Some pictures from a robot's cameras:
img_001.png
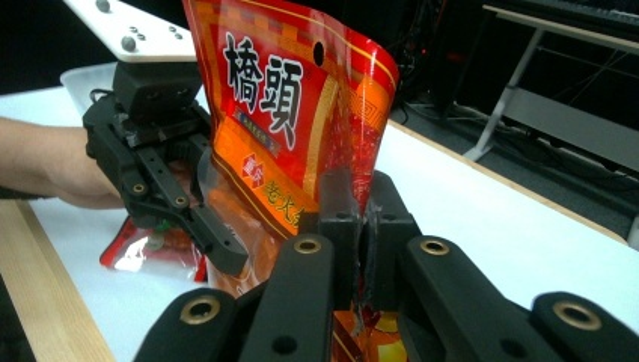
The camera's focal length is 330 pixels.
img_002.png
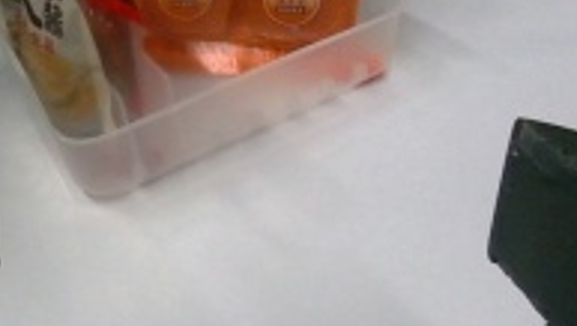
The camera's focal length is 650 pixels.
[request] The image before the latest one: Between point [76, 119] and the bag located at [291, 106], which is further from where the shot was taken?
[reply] Point [76, 119].
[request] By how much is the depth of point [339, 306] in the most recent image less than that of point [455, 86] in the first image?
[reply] 135.4 cm.
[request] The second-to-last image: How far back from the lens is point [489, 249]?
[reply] 38.2 cm.
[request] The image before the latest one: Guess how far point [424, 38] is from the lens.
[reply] 200.7 cm.
